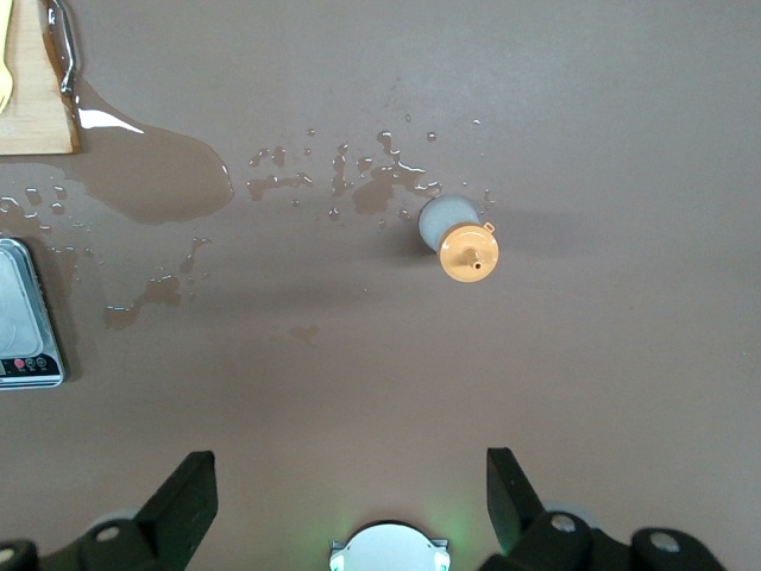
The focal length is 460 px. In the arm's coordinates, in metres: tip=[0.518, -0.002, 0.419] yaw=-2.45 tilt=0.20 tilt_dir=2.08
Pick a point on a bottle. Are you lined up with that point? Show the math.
Bottle: pixel (453, 232)
Going straight down, the gripper lands at: (383, 230)
Error right in the picture ≈ 0.068 m
Error up in the picture ≈ 0.028 m
Picture right, in the arm's axes = (cos(yaw), sin(yaw)) = (cos(-2.45), sin(-2.45)) = (-0.770, -0.638)
Picture up, in the arm's axes = (-sin(yaw), cos(yaw)) = (0.638, -0.770)
Move = error right × picture right + error up × picture up = 0.068 × (-0.770, -0.638) + 0.028 × (0.638, -0.770) = (-0.034, -0.065) m
New position = tip + move = (0.518, -0.002) + (-0.034, -0.065) = (0.484, -0.067) m
Length of the move = √((-0.034)² + (-0.065)²) = 0.073 m
Lined up (within 0.02 m)? 0.073 ≥ 0.02, so no
